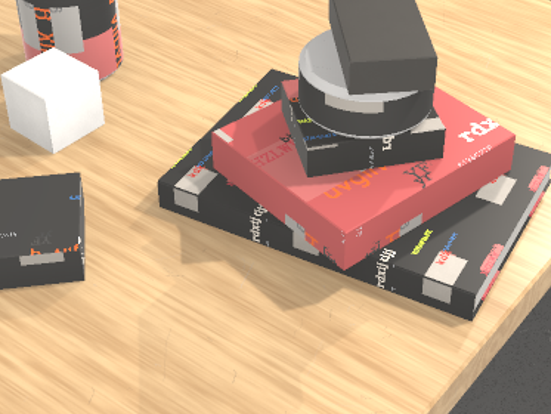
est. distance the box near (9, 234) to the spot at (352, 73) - 0.231 metres
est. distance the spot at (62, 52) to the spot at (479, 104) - 0.310 metres
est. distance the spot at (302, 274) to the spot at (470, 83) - 0.250 metres
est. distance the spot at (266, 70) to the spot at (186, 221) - 0.186 metres
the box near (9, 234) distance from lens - 0.694 metres
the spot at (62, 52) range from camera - 0.812 metres
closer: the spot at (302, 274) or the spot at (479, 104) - the spot at (302, 274)
